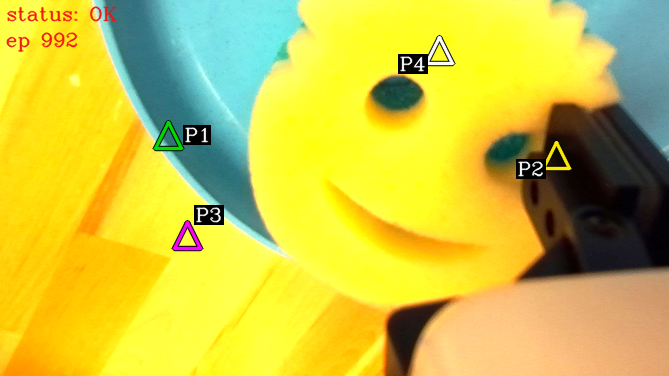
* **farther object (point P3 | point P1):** Point P3.
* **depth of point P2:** 0.14m.
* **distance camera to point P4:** 0.14m.
